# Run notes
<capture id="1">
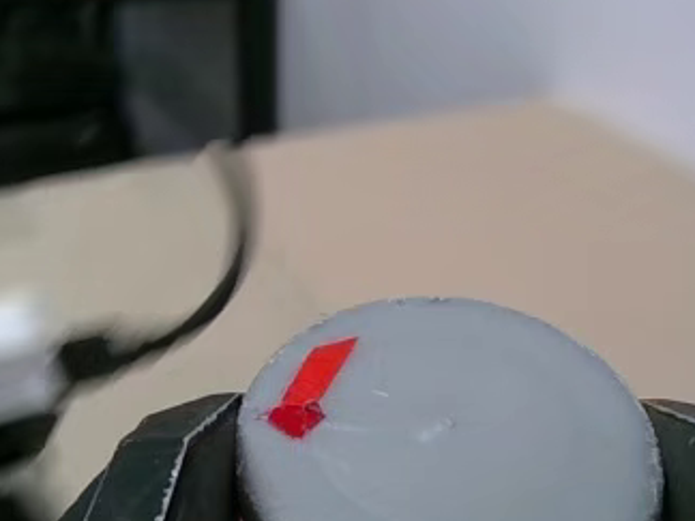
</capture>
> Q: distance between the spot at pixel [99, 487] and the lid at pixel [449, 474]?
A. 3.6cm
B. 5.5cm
A. 3.6cm
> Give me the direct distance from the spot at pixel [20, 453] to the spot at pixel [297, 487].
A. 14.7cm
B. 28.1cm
A. 14.7cm
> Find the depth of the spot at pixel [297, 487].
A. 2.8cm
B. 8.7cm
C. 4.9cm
B. 8.7cm
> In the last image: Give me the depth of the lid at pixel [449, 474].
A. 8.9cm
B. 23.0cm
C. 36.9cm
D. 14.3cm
A. 8.9cm
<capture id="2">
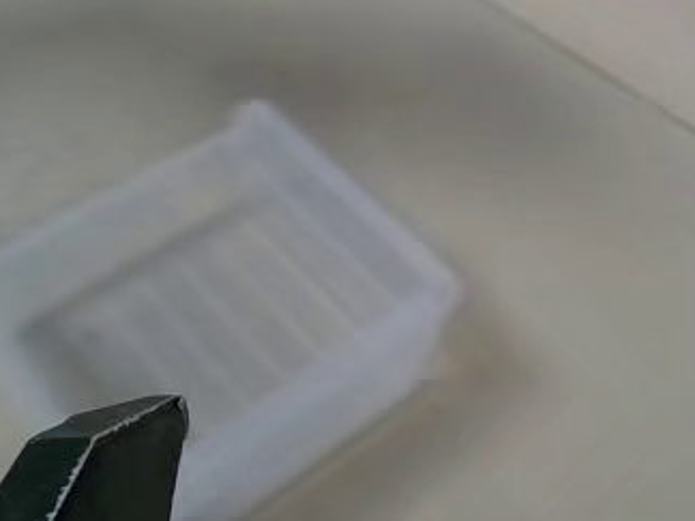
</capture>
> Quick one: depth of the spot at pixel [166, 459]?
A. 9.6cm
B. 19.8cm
A. 9.6cm
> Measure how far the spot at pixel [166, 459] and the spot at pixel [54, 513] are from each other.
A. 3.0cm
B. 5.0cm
A. 3.0cm
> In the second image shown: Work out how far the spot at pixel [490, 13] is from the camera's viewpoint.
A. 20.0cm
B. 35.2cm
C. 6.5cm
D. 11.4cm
B. 35.2cm
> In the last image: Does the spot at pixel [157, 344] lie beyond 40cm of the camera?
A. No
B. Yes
A. No
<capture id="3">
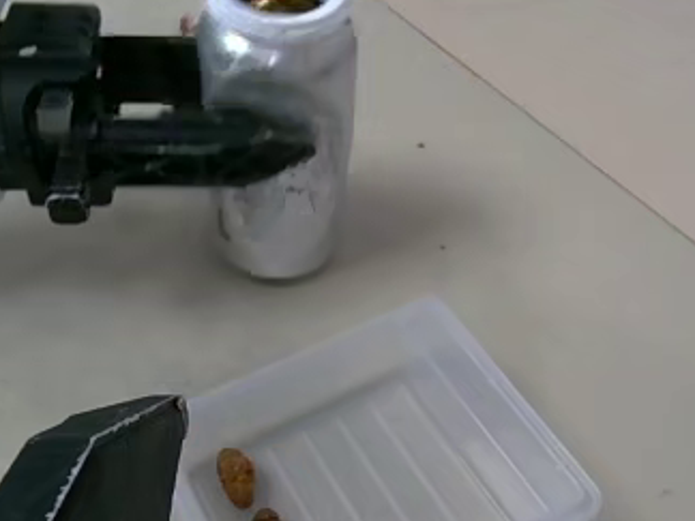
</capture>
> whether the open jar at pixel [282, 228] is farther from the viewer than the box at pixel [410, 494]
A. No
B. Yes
B. Yes
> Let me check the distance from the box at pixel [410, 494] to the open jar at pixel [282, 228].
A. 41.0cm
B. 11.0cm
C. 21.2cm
B. 11.0cm
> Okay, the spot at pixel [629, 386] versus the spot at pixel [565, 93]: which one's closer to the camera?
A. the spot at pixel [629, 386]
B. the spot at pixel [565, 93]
A. the spot at pixel [629, 386]
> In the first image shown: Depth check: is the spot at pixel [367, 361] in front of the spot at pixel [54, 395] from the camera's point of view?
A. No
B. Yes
B. Yes
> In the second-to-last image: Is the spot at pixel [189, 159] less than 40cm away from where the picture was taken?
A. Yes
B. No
A. Yes
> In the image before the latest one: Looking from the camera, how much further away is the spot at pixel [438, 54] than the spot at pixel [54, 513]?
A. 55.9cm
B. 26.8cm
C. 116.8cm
B. 26.8cm
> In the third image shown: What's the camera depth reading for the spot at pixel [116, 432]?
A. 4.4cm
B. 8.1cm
B. 8.1cm
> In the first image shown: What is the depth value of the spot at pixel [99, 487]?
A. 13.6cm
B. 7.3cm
B. 7.3cm
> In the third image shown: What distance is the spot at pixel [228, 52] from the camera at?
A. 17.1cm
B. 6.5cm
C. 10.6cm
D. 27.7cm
D. 27.7cm
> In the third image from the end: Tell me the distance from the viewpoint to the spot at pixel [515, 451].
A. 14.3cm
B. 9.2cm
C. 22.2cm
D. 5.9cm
B. 9.2cm
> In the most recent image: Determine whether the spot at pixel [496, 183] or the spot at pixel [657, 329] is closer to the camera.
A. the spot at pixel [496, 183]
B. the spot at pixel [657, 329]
B. the spot at pixel [657, 329]
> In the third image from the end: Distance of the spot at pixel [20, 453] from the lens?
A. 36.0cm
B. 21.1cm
B. 21.1cm
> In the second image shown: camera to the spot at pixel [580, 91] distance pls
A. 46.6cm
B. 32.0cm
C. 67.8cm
B. 32.0cm
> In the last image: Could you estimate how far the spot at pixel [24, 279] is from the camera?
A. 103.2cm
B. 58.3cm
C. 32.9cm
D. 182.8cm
C. 32.9cm
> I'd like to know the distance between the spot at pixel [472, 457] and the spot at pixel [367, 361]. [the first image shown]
2.0cm.
